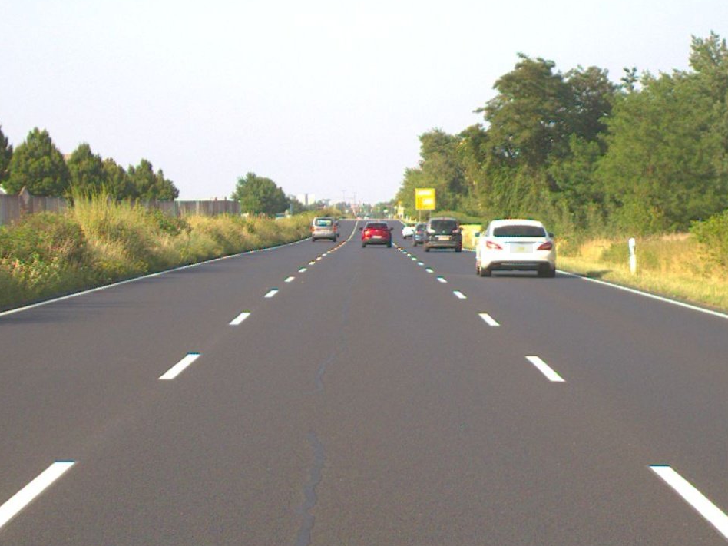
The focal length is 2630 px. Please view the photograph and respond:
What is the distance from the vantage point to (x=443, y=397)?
21.0 m

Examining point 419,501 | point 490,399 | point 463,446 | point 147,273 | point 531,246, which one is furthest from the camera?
point 531,246

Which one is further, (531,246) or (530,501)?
(531,246)

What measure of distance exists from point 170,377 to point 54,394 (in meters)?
2.38

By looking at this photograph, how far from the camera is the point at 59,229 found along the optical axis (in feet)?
175

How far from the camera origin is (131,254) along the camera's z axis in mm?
59461

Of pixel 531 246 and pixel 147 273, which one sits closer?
pixel 147 273

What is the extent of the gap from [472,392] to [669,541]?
9.50 metres

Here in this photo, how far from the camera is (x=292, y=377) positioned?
23677 mm

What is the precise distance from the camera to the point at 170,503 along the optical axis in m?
13.6

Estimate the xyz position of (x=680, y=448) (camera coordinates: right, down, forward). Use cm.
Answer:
(204, 112, 1699)

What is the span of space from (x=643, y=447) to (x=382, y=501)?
371cm

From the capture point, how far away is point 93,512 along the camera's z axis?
1320 cm

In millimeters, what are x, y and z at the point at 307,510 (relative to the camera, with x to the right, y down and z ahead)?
(-282, 1183, 13225)

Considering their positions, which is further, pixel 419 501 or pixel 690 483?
pixel 690 483

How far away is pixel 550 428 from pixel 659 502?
4.53m

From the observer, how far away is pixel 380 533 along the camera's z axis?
1217 cm

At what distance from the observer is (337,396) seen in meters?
21.0

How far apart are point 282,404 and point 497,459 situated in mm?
4292

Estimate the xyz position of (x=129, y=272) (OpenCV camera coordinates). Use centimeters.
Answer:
(-498, -2, 5585)

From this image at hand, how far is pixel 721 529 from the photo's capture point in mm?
12480

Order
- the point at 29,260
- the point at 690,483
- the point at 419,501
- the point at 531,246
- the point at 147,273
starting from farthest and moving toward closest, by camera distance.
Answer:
the point at 531,246 > the point at 147,273 > the point at 29,260 > the point at 690,483 > the point at 419,501

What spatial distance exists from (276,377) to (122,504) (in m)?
10.2
